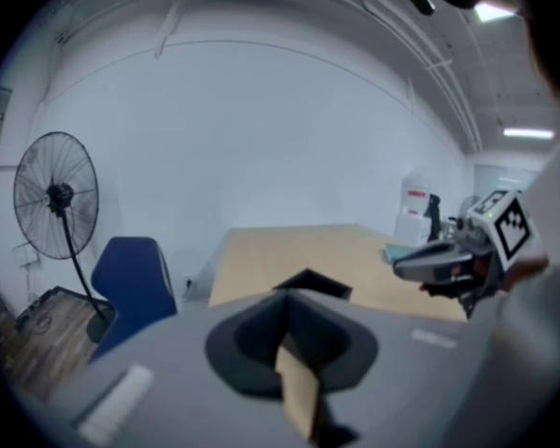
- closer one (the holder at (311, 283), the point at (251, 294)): the holder at (311, 283)
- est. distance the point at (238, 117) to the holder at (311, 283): 94 cm
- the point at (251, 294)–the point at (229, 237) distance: 44 cm
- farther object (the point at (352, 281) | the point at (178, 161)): the point at (178, 161)
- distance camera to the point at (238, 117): 72 cm
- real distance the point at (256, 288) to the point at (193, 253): 70 cm
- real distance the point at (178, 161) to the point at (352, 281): 102 cm
